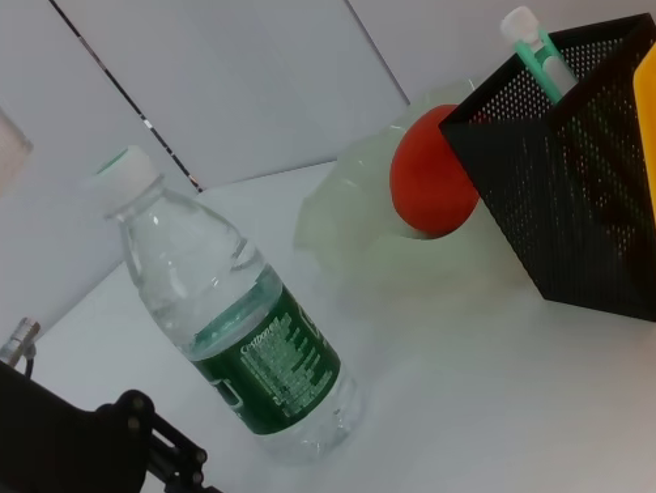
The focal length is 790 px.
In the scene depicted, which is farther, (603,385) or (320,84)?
(320,84)

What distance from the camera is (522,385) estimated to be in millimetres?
358

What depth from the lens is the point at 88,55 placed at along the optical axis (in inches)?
36.42

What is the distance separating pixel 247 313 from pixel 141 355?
0.33 m

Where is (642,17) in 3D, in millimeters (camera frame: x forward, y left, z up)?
(323, -129, 94)

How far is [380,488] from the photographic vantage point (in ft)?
1.18

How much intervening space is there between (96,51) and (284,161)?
267 mm

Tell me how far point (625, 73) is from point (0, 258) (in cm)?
73.5

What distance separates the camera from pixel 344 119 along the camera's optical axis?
2.429 feet

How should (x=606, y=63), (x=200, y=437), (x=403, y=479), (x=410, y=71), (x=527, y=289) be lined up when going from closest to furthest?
(x=606, y=63), (x=403, y=479), (x=527, y=289), (x=200, y=437), (x=410, y=71)

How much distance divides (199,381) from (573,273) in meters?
0.30

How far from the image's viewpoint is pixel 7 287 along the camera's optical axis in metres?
0.88

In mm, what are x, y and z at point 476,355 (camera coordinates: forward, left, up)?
(396, -74, -54)

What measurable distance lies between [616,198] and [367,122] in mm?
420

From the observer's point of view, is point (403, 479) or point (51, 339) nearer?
point (403, 479)

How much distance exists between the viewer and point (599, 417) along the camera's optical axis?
316 millimetres

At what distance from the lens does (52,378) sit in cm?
74.6

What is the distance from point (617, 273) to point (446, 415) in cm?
10.2

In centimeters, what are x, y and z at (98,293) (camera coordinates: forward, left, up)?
(89.5, 25.6, -5.3)

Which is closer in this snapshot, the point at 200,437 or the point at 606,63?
the point at 606,63

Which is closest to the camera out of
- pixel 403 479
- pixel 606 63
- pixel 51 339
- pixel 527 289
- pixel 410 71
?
pixel 606 63

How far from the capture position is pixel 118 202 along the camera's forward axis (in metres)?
0.35

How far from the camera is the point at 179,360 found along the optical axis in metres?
0.61
